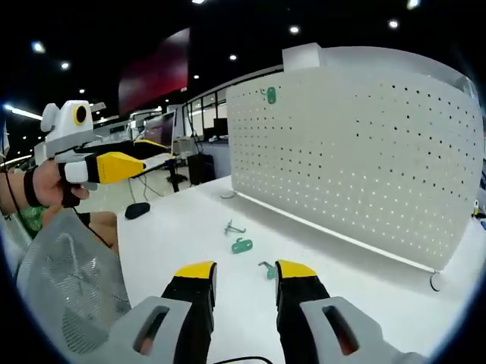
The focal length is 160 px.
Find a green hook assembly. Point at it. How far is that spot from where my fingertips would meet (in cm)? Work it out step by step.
Where the fingertips would meet: at (259, 252), depth ≈ 12.8 cm
Green hook assembly: at (243, 245), depth ≈ 30.4 cm
Ahead = object depth − fingertip depth = 30.4 − 12.8 = 17.6 cm
Right of the fingertips ≈ -1.6 cm
Down from the fingertips ≈ 5.9 cm
Distance = √(ahead² + right² + down²) = √(17.6² + (-1.6)² + 5.9²) = 18.6 cm
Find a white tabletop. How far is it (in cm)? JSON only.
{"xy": [190, 235], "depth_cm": 36.0}
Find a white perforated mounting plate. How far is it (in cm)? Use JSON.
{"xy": [357, 152], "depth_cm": 24.3}
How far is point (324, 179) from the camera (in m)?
0.314
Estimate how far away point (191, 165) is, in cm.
273.5
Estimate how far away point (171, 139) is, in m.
0.712
